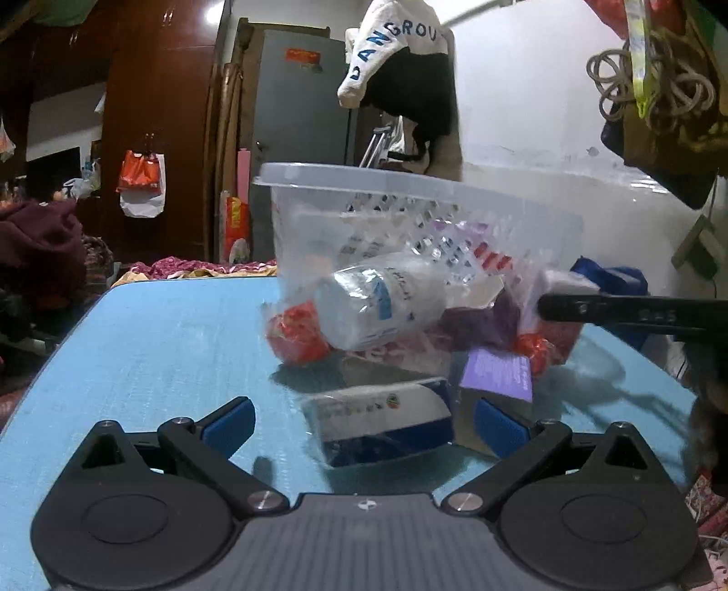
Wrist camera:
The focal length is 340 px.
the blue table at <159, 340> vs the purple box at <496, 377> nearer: The purple box
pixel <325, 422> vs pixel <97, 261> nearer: Pixel <325, 422>
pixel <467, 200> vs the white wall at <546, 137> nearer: Pixel <467, 200>
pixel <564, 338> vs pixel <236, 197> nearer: Pixel <564, 338>
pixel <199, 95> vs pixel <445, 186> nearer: Pixel <445, 186>
